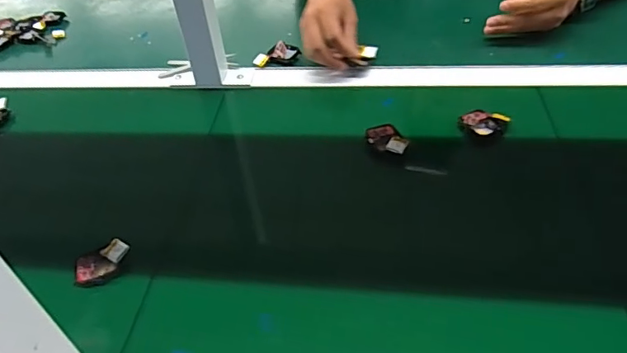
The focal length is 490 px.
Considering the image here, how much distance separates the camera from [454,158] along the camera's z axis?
2.085 feet

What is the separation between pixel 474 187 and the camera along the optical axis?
24.69 inches

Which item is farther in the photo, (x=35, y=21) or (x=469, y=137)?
(x=35, y=21)

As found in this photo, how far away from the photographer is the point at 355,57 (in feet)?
2.166

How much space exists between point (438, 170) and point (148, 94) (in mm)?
419

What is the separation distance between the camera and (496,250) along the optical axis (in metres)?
0.638

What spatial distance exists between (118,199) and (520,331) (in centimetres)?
57.7

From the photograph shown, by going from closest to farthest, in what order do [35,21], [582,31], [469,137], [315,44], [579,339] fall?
[579,339]
[469,137]
[315,44]
[582,31]
[35,21]

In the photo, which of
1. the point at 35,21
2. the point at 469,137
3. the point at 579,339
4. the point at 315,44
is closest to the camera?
the point at 579,339

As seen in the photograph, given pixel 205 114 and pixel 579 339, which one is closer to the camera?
pixel 579 339

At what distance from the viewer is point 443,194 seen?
2.145 ft

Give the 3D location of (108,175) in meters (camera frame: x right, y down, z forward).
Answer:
(-0.315, -0.003, 0.735)

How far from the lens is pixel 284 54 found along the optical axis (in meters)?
0.693

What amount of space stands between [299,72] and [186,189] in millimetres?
272

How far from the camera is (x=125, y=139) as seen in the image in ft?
2.406

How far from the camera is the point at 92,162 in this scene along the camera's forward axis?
0.722 meters

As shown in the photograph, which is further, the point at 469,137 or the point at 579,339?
the point at 469,137

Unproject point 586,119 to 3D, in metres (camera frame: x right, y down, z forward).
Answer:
(0.315, -0.068, 0.577)

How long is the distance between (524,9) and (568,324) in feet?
1.370

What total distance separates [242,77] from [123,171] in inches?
9.65

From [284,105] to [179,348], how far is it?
373 millimetres

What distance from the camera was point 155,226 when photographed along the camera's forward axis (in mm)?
774

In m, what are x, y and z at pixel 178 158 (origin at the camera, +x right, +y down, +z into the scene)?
(-0.218, -0.029, 0.772)
